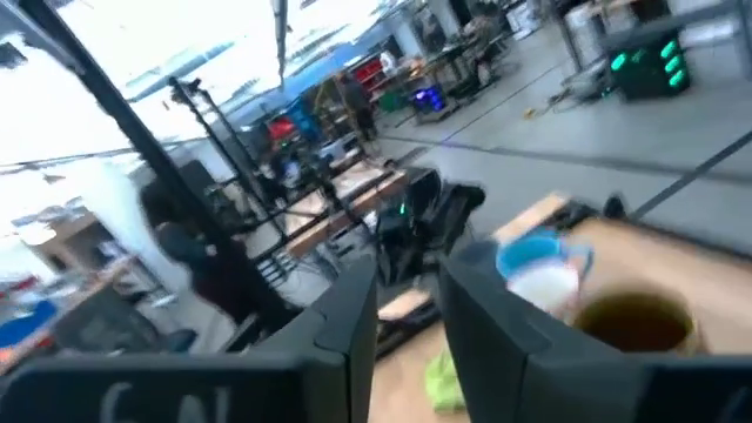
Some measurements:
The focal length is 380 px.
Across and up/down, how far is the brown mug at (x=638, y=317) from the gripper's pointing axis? Right by 234mm; down by 160mm.
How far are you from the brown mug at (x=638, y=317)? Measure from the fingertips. About 346mm.
